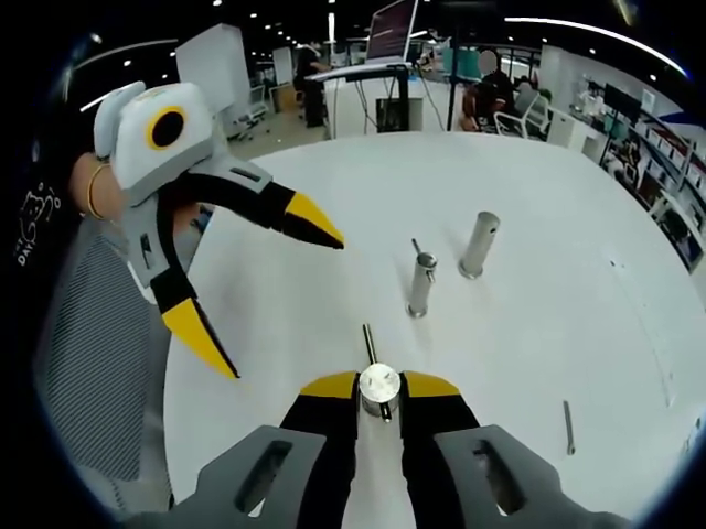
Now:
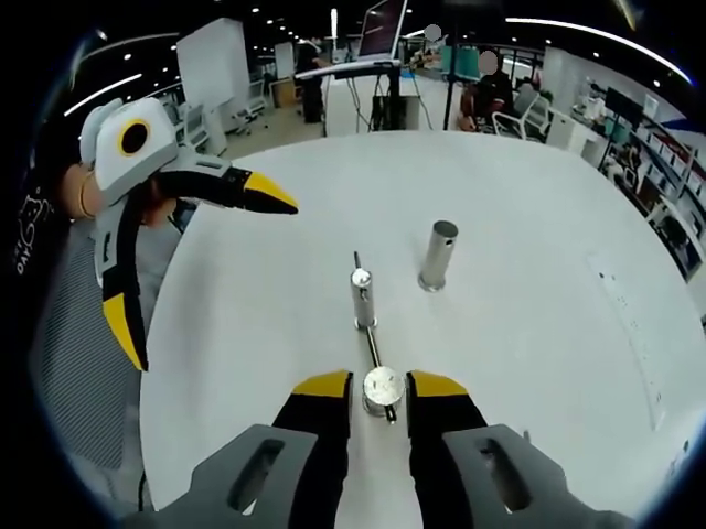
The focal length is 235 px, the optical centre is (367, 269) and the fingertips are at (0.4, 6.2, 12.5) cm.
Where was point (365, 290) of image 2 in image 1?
[431, 272]
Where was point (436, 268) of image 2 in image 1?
[476, 255]
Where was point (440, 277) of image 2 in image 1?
[479, 264]
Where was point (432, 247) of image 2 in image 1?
[476, 234]
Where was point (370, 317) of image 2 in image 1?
[423, 303]
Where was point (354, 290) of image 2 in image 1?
[418, 273]
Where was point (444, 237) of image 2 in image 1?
[489, 226]
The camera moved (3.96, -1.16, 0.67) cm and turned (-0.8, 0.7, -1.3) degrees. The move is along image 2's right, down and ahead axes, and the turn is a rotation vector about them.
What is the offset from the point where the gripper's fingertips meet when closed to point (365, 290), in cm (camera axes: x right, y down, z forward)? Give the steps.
Same point in image 1: (431, 272)
Lens distortion: small
Corrected for the turn = (431, 272) rotated by (0.8, -0.7, 1.3) degrees = (428, 270)
Parallax in x = 428 - 365 = 63 px
Pixels from centre = 428 - 367 = 61 px
Depth = (focal length * move right - pixels from centre * move ahead) / parallax = (235 * 3.96 - 61 * 0.67) / 63 = (930.6 - 40.87) / 63 = 889.73 / 63 = 14.1 cm
Right of the camera = (x - centre x) * depth / focal length = (365 - 367) * 14.1 / 235 = -0.1 cm
Down from the camera = (y - centre y) * depth / focal length = (290 - 269) * 14.1 / 235 = 1.3 cm
Offset = (right, down, depth) - fingertips = (-0.1, 1.3, 14.1) - (0.4, 6.2, 12.5) = (-0.5, -4.9, 1.6) cm
Between the fingers? no
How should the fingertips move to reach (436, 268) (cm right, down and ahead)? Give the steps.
Same point in image 1: (476, 255)
Lens distortion: too large to triangulate
Estimated depth: about 18.7 cm
Right of the camera = (x - centre x) * depth / focal length = (436 - 367) * 18.7 / 235 = 5.5 cm
Down from the camera = (y - centre y) * depth / focal length = (268 - 269) * 18.7 / 235 = -0.1 cm
Offset = (right, down, depth) - fingertips = (5.5, -0.1, 18.7) - (0.4, 6.2, 12.5) = (5.1, -6.3, 6.2) cm
Between the fingers? no
